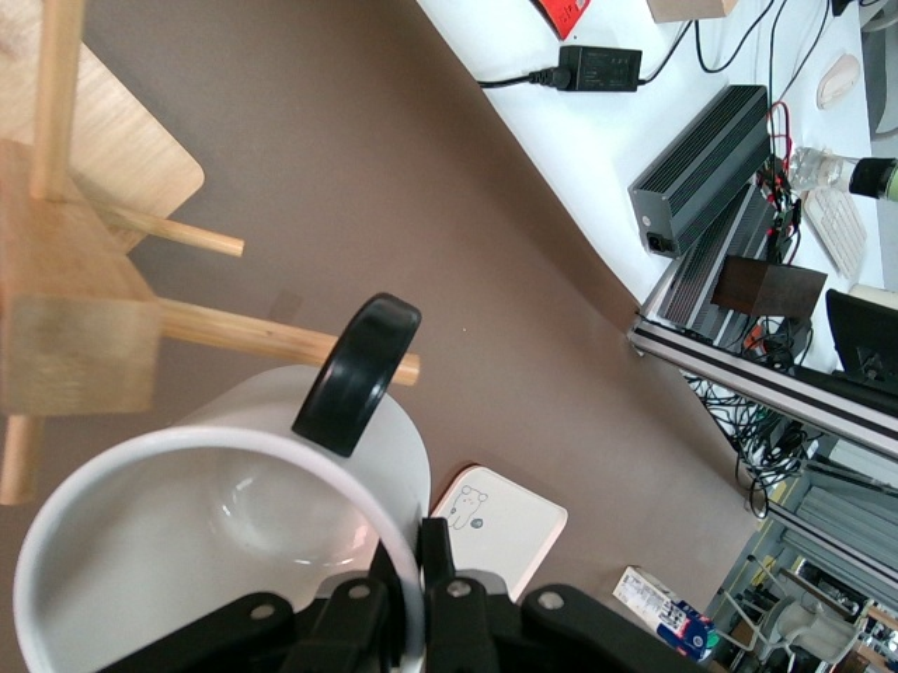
Locate a rack peg with one point. If it isn't there, say 'NOT_FOUND'.
<268, 337>
Point to a black handle. If it isn't there, say 'NOT_FOUND'.
<358, 373>
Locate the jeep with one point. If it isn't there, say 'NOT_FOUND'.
NOT_FOUND
